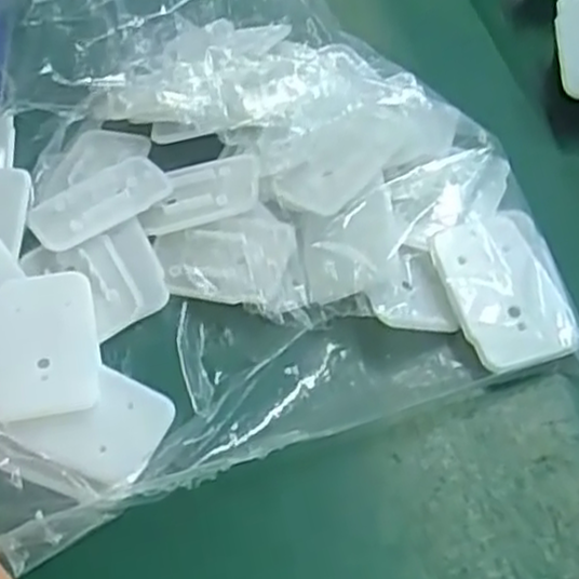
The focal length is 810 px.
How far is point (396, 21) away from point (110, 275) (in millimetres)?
305

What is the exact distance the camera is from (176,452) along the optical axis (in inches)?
12.39

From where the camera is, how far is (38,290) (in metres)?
0.35

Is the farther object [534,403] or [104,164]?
[104,164]

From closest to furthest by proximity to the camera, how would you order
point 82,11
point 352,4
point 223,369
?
point 223,369 → point 82,11 → point 352,4

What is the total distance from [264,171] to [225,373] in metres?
0.10

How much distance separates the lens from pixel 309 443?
1.065 ft

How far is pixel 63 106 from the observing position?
38.8 centimetres

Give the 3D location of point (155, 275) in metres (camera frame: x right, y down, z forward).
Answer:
(-0.061, -0.006, 0.368)

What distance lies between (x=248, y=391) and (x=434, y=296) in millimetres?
86

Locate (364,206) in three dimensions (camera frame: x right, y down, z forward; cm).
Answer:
(3.3, -3.6, 35.7)

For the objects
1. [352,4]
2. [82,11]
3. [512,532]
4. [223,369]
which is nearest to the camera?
[512,532]

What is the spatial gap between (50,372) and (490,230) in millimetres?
197

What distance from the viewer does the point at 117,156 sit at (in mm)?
415

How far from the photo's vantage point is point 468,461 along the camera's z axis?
12.71 inches

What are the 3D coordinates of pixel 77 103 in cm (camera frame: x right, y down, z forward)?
(-10.5, -9.2, 39.1)

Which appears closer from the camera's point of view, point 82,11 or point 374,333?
point 374,333

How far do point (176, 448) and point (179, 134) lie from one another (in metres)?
0.17

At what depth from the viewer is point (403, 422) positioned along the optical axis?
1.104 ft

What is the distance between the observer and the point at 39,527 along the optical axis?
29.9 cm

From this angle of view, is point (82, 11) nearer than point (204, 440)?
No

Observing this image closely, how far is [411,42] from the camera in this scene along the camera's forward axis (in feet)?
1.77

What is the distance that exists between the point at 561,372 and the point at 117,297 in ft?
0.62
